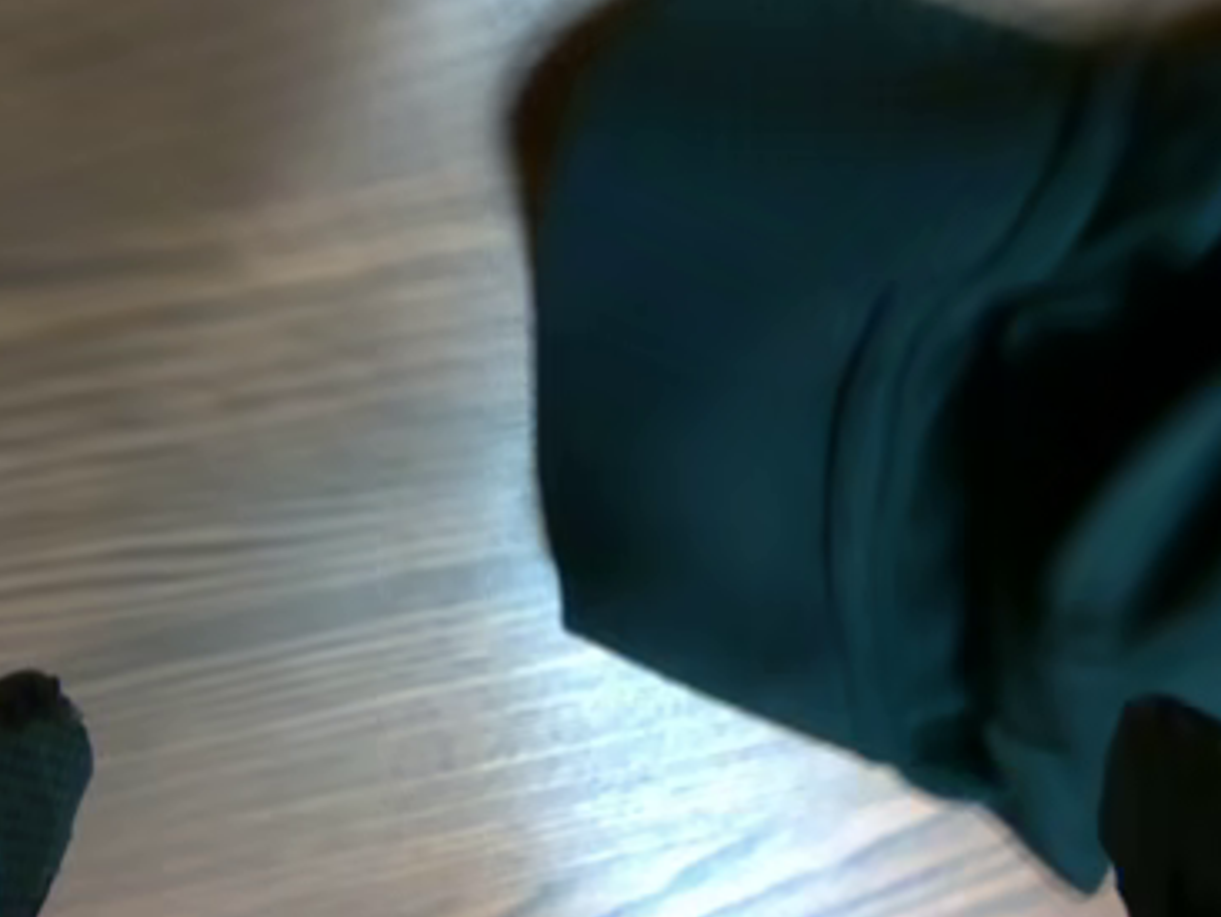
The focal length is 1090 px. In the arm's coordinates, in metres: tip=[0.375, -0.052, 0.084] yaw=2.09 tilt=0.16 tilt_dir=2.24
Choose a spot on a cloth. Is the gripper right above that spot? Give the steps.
Cloth: at (1099, 361)
Where the gripper would land: (499, 318)
Error right in the picture: about 0.096 m
Error up in the picture: about -0.004 m
Picture right, in the arm's axes = (cos(yaw), sin(yaw)) = (cos(2.09), sin(2.09)) = (-0.496, 0.868)
Picture up, in the arm's axes = (-sin(yaw), cos(yaw)) = (-0.868, -0.496)
Move = error right * picture right + error up * picture up = 0.096 * (-0.496, 0.868) + (-0.004) * (-0.868, -0.496) = (-0.044, 0.085) m
Goal = tip + move = (0.375, -0.052) + (-0.044, 0.085) = (0.331, 0.033) m
Distance to move = sqrt((-0.044)^2 + 0.085^2) = 0.096 m
Lined up (within 0.02 m)? 0.096 >= 0.02, so no
